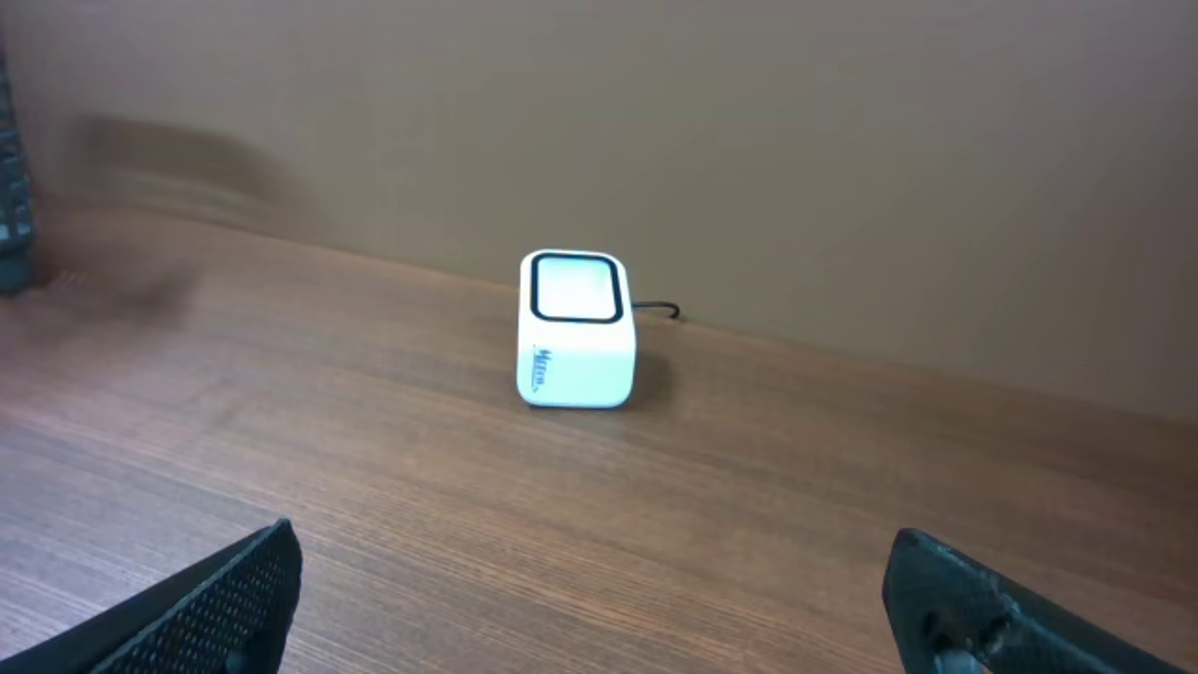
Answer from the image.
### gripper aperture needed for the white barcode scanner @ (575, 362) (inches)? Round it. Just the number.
3

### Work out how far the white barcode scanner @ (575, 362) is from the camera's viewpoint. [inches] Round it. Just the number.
18

